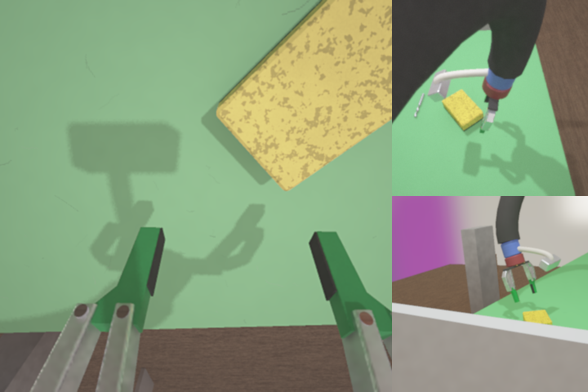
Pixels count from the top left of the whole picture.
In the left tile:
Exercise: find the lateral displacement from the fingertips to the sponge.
Right 4.7 cm.

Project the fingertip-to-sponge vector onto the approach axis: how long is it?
4.8 cm.

